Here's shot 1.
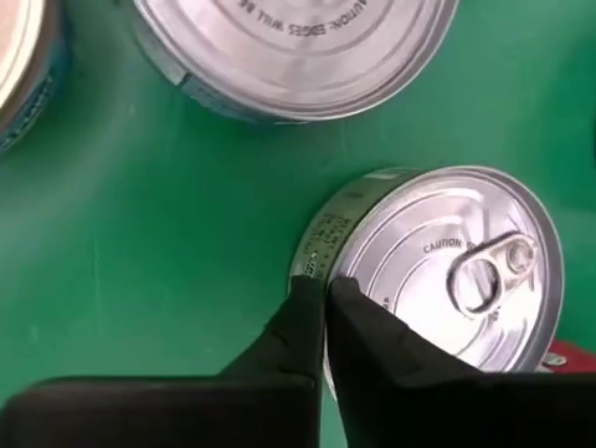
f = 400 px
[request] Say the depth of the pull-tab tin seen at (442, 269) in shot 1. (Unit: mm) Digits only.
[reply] 110
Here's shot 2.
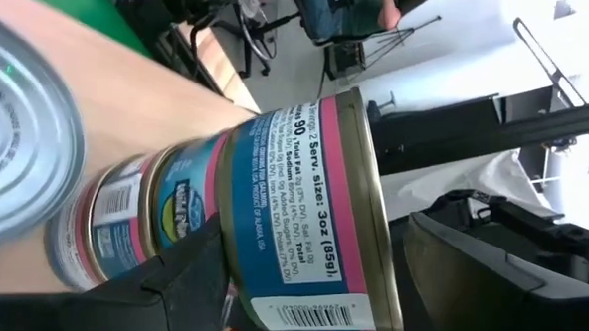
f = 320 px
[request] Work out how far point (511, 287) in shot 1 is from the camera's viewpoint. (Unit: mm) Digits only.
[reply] 118
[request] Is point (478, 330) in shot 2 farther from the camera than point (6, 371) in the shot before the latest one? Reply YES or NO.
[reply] NO.
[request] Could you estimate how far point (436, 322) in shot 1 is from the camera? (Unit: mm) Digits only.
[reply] 112
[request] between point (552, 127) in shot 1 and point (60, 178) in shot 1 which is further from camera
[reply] point (552, 127) in shot 1
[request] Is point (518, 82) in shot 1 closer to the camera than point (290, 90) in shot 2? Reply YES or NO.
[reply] YES.
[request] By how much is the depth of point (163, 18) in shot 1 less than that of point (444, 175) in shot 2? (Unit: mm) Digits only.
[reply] 2535
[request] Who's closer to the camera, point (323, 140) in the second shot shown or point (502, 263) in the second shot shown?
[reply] point (502, 263) in the second shot shown
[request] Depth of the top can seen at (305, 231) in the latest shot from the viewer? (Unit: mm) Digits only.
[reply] 93
